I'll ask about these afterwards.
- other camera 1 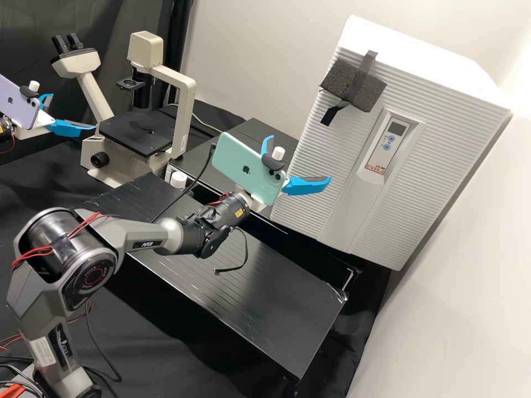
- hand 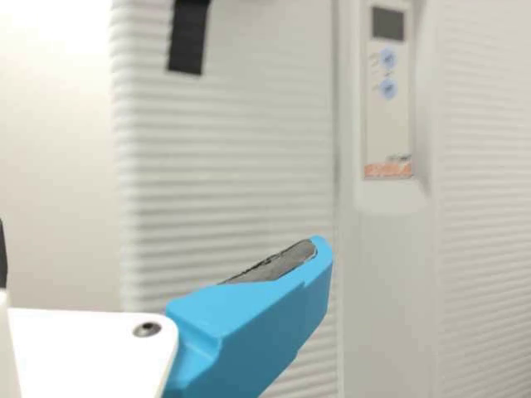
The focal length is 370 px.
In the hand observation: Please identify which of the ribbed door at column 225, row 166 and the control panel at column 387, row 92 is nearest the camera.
ribbed door

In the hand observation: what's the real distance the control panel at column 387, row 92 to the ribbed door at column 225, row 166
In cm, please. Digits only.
10.7

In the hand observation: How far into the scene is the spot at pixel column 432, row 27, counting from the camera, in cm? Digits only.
22.6

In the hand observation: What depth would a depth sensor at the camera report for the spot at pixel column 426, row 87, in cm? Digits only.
22.7

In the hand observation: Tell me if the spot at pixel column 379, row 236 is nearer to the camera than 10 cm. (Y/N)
N

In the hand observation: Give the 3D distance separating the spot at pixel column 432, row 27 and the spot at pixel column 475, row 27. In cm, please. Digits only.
3.5

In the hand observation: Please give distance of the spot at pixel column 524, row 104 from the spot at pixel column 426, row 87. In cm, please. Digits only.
8.2

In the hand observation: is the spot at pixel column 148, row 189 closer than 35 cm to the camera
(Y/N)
Y

